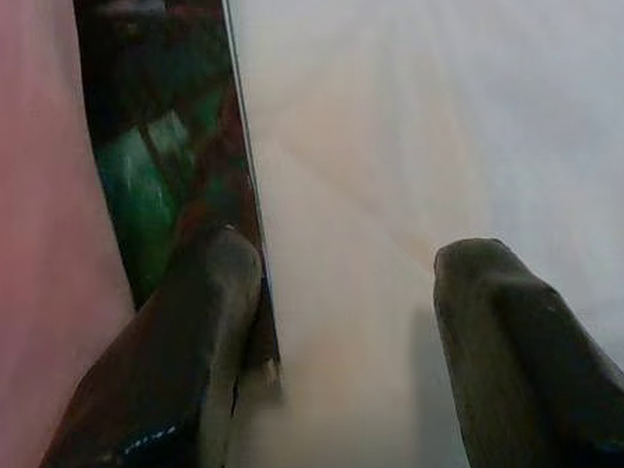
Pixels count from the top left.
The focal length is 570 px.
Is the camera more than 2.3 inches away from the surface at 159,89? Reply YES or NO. YES
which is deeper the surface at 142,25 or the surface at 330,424 surface at 142,25
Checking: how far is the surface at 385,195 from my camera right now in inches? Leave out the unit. 5.3
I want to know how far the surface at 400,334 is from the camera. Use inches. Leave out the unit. 4.9
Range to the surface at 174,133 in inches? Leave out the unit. 5.2
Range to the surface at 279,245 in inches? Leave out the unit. 5.1
